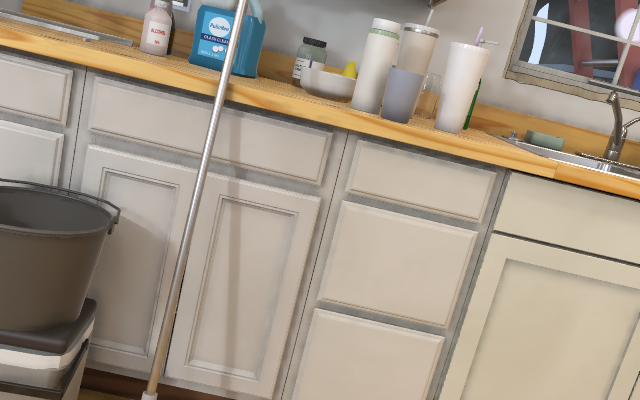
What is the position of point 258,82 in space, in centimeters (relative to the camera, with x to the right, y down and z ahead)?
(-16.8, -32.1, 159.1)

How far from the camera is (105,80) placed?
4.367 feet

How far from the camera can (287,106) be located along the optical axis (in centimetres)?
131.4

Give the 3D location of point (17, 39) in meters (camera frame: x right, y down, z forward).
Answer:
(-0.665, -0.353, 1.282)

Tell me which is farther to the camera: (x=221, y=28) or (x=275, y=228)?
(x=221, y=28)

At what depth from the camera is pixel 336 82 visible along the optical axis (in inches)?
60.52

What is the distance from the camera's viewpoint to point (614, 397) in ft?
4.938

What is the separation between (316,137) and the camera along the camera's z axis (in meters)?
1.353

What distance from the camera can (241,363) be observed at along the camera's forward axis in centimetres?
149.7

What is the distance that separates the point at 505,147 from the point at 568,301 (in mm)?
418

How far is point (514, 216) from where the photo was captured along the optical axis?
4.583 feet

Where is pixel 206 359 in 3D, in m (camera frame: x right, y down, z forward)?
(-0.291, 0.409, 1.495)

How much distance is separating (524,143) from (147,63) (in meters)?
1.149

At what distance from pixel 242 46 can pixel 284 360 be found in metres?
0.856

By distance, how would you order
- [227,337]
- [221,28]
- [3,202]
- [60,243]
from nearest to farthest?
[60,243] → [3,202] → [227,337] → [221,28]

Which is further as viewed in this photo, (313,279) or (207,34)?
(207,34)

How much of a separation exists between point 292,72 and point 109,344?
1.003 metres

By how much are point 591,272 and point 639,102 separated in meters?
0.835

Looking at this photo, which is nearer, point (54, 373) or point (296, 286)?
point (54, 373)

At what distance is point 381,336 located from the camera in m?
1.467

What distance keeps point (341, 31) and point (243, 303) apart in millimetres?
962

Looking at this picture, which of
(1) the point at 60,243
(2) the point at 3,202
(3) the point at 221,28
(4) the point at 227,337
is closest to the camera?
(1) the point at 60,243

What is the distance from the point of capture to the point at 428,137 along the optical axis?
132.9cm
